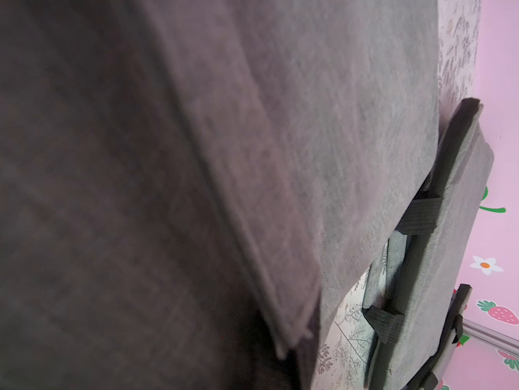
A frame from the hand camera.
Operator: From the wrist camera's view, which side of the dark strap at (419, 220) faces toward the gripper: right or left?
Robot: Left.
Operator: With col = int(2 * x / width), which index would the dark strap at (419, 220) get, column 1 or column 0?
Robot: Column 1.
